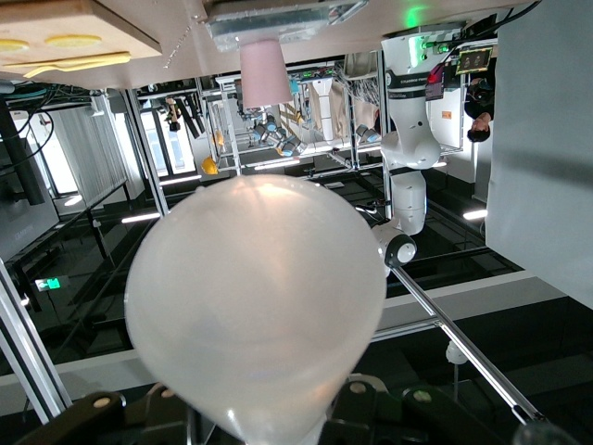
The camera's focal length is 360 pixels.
Between the translucent bottle at x=255, y=300 and the spot at pixel x=27, y=374, the one that lies farther from the camera is the spot at pixel x=27, y=374.
Between the spot at pixel x=498, y=129 and the spot at pixel x=271, y=247, the one that lies farther from the camera is the spot at pixel x=498, y=129.
Between the spot at pixel x=137, y=407 and the spot at pixel x=240, y=393, the one that lies farther from the camera is the spot at pixel x=137, y=407.
Between the spot at pixel x=269, y=176 and the spot at pixel x=147, y=426, the one that lies farther from the camera is the spot at pixel x=269, y=176.
